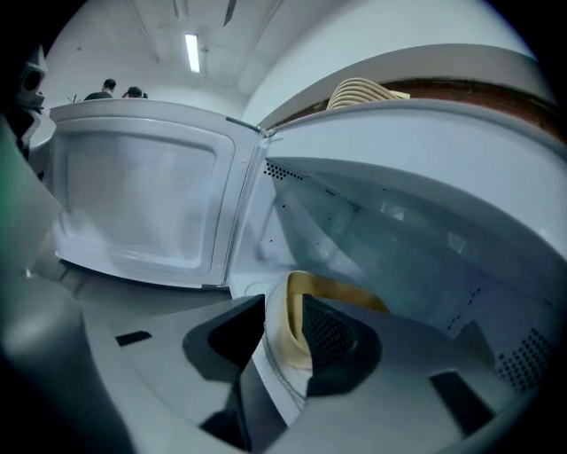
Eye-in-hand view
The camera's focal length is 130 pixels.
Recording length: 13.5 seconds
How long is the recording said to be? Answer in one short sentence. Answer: The recording is 13.5 seconds long.
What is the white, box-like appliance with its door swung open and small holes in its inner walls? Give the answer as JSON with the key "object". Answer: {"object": "microwave"}
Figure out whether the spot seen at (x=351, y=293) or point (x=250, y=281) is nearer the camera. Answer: The spot seen at (x=351, y=293).
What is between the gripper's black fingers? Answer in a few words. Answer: A cream and tan rounded object
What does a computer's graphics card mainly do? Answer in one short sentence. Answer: It produces the images that are shown on the screen.
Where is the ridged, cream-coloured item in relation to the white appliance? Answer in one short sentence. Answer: The ridged, cream-coloured item is on top of the white appliance.
